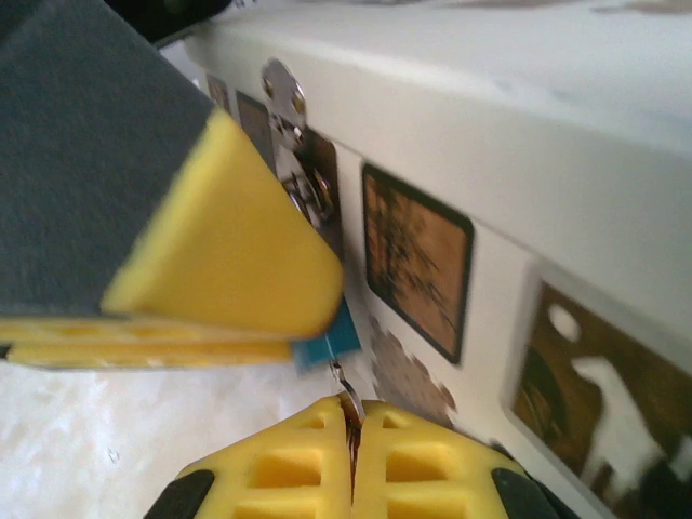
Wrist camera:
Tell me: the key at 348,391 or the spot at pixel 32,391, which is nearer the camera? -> the key at 348,391
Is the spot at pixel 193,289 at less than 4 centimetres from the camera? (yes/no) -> no
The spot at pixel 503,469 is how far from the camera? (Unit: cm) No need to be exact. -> 6 centimetres
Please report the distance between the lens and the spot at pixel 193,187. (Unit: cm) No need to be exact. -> 6 centimetres
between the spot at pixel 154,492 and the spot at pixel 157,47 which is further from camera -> the spot at pixel 154,492
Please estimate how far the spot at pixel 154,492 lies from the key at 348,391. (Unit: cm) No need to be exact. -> 13 centimetres
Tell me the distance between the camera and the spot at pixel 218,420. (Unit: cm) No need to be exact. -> 18 centimetres
